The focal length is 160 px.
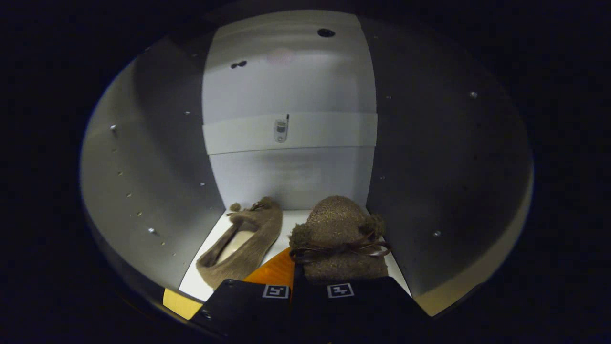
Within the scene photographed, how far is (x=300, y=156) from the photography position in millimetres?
292

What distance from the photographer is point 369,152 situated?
0.284m

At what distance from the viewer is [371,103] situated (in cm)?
23.8

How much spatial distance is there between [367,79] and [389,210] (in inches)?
10.62

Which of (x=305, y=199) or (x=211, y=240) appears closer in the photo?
(x=211, y=240)

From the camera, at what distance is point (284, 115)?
0.838ft

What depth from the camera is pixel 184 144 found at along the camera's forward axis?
0.685 ft

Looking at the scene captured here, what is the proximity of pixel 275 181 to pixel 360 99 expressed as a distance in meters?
0.249

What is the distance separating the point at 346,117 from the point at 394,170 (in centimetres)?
13.6

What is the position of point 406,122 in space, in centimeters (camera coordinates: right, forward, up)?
(12.2, 15.7, 8.1)

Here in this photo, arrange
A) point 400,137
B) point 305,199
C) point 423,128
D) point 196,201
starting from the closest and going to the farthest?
point 423,128, point 400,137, point 196,201, point 305,199

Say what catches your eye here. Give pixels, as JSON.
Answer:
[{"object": "shoe cabinet", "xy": [157, 157]}, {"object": "brown shoe", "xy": [341, 229]}]

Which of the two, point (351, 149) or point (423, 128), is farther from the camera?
point (351, 149)

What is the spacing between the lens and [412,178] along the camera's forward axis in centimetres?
16.3

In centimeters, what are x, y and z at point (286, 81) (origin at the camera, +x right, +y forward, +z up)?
(-4.1, 22.5, 19.6)

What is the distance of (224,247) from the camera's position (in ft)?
0.645

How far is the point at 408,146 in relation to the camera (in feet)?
0.540

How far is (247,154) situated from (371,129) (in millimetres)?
243
